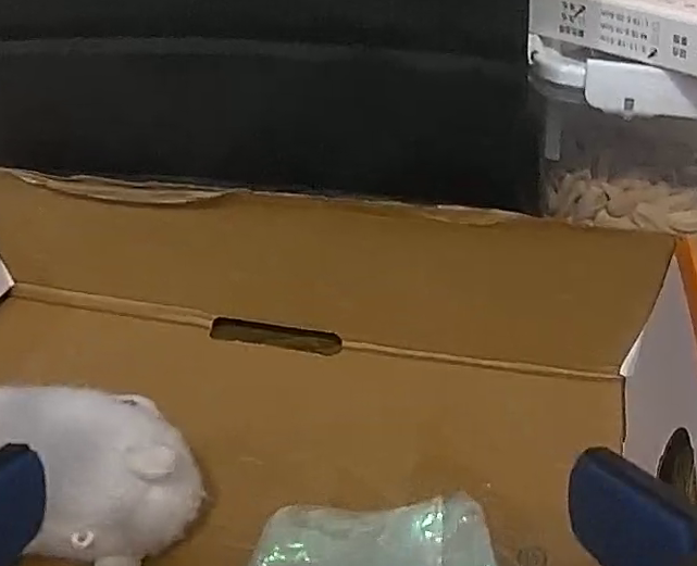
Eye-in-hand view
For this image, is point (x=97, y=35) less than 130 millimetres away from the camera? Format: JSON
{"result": false}
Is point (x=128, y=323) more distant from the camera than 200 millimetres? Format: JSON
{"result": true}
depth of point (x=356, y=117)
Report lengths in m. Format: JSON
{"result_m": 0.315}
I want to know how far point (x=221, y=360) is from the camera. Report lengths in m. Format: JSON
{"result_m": 0.340}
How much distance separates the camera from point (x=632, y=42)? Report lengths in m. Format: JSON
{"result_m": 0.283}
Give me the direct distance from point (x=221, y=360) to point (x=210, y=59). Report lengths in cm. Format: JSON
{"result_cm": 12.6}
